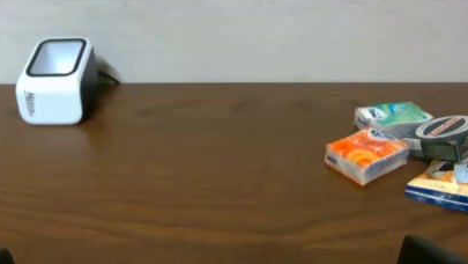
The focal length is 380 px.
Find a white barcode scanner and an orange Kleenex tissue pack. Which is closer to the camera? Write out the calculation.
White barcode scanner: at (58, 79), depth ≈ 48.5 cm
Orange Kleenex tissue pack: at (369, 153), depth ≈ 37.9 cm
Depths: 37.9 < 48.5
Answer: orange Kleenex tissue pack
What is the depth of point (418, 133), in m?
0.407
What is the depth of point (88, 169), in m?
0.424
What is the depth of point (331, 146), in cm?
40.2
